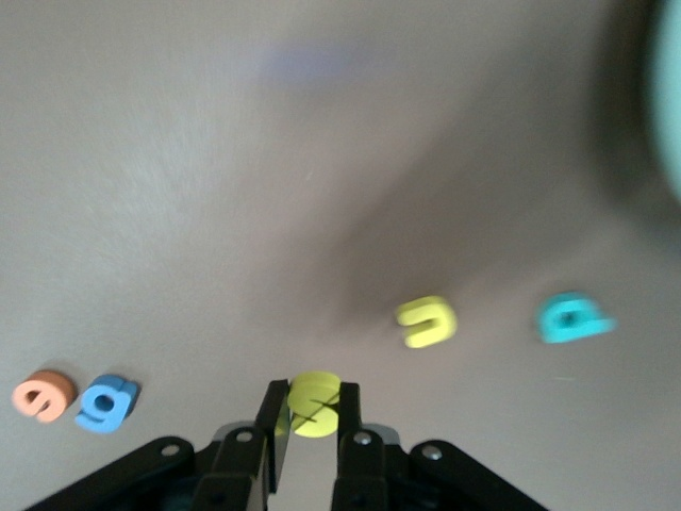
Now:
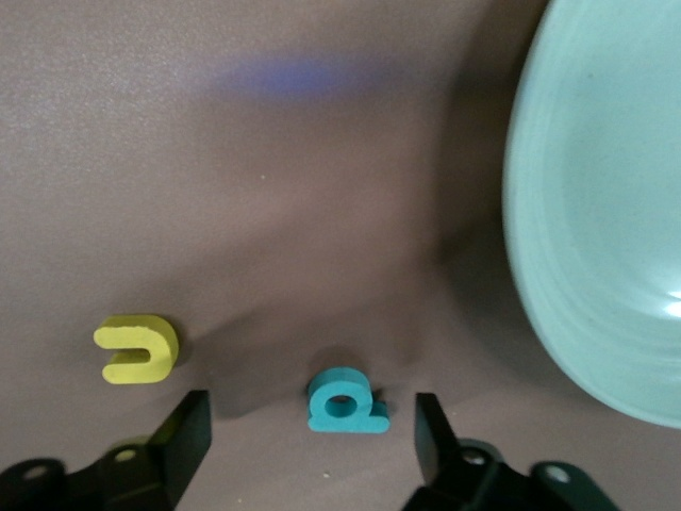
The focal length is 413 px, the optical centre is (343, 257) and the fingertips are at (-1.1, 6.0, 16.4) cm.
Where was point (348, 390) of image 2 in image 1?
[568, 308]
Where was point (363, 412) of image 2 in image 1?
[587, 319]
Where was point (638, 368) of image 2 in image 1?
out of view
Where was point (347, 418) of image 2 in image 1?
[575, 327]
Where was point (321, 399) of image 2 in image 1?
[548, 320]
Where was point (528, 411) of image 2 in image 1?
out of view
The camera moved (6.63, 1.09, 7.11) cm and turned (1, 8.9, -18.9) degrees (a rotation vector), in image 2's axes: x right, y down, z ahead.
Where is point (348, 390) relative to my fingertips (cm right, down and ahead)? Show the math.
Match in image 1: (568, 308)
Lens distortion: small
Corrected for the turn = (568, 308) rotated by (-1, -8.9, 18.9) degrees = (465, 368)
Parallax in x = 465 - 348 = 117 px
Pixels from centre = 465 - 343 = 122 px
Depth = (focal length · move right - pixels from centre · move ahead) / parallax = (413 · 6.63 - 122 · 7.11) / 117 = (2738.19 - 867.42) / 117 = 1870.77 / 117 = 16.0 cm
Right of the camera = (x - centre x) · depth / focal length = (348 - 343) · 16.0 / 413 = 0.2 cm
Down from the camera = (y - centre y) · depth / focal length = (390 - 257) · 16.0 / 413 = 5.2 cm
From the fingertips = (right, down, depth) - fingertips = (0.2, 5.2, 16.0) - (-1.1, 6.0, 16.4) = (1.3, -0.8, -0.4) cm
Between the fingers? yes
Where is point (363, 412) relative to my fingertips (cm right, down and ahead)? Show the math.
Match in image 1: (587, 319)
Lens distortion: small
Corrected for the turn = (587, 319) rotated by (-1, -8.9, 18.9) degrees = (478, 383)
Parallax in x = 478 - 363 = 115 px
Pixels from centre = 478 - 343 = 135 px
Depth = (focal length · move right - pixels from centre · move ahead) / parallax = (413 · 6.63 - 135 · 7.11) / 115 = (2738.19 - 959.85) / 115 = 1778.34 / 115 = 15.5 cm
Right of the camera = (x - centre x) · depth / focal length = (363 - 343) · 15.5 / 413 = 0.8 cm
Down from the camera = (y - centre y) · depth / focal length = (412 - 257) · 15.5 / 413 = 5.8 cm
From the fingertips = (right, down, depth) - fingertips = (0.8, 5.8, 15.5) - (-1.1, 6.0, 16.4) = (1.9, -0.2, -0.9) cm
Between the fingers? yes
